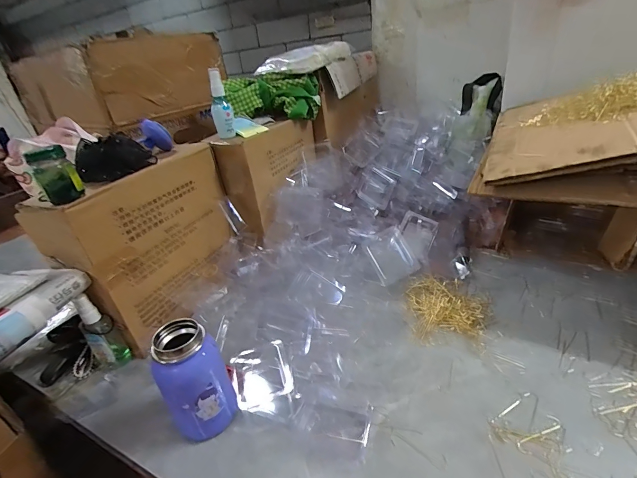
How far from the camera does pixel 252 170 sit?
65.8 centimetres

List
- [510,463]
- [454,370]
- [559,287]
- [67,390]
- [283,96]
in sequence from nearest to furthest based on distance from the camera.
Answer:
[510,463] → [454,370] → [67,390] → [559,287] → [283,96]

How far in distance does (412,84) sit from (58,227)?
38.38 inches

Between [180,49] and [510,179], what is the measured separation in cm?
74.3

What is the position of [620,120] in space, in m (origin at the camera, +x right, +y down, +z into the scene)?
(0.436, -0.170, 0.493)

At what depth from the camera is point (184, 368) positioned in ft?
1.223

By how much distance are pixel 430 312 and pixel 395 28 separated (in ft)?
2.869

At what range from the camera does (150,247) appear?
21.52 inches

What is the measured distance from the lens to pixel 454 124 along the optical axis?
87.6 centimetres

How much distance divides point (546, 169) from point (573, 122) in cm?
16.8

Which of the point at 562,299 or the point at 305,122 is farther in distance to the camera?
the point at 305,122

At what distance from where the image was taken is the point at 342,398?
0.445 m

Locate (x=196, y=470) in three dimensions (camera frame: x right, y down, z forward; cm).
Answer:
(-13.9, 26.5, 39.2)

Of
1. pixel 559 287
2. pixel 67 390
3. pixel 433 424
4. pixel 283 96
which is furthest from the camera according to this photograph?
pixel 283 96

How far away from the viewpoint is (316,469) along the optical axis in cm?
37.7

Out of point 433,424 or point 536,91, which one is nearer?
point 433,424

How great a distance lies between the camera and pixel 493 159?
1.833 feet

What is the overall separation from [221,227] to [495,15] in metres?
0.846

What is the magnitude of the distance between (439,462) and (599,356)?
0.274 m

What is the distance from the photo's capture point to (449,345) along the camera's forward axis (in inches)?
19.67

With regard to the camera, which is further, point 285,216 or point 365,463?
point 285,216

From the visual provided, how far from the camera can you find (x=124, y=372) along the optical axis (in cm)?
52.9

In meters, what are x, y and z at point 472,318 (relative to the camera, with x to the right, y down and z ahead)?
(0.234, 0.122, 0.521)
